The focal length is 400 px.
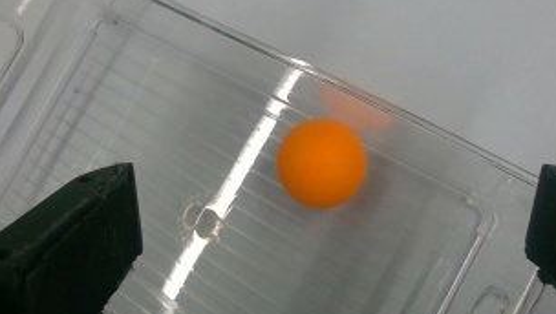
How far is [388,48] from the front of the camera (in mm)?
207

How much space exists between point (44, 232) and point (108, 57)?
0.21m

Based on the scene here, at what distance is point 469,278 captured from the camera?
184 mm

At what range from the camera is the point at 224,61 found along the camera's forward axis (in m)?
0.23

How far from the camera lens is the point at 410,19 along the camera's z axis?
20.6 cm

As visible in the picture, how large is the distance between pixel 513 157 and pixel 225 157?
14.6cm

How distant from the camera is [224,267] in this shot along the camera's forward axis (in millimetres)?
213

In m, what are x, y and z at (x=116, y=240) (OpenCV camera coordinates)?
(-0.031, 0.016, 0.079)

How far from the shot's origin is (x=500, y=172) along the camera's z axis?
186mm

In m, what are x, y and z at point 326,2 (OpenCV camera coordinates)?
(0.027, -0.087, 0.220)

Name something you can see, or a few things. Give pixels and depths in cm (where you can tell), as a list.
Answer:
- small orange ball (322, 161): 16.8 cm
- clear plastic tray (48, 104)

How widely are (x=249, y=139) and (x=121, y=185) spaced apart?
14.0 centimetres

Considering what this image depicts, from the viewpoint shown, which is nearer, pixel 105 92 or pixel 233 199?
pixel 233 199

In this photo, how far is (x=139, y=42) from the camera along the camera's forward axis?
24.6 cm

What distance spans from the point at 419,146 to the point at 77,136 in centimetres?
20.0

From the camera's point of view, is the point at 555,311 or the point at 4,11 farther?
the point at 4,11

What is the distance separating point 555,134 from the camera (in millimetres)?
181

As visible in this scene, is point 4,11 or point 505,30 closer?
point 505,30
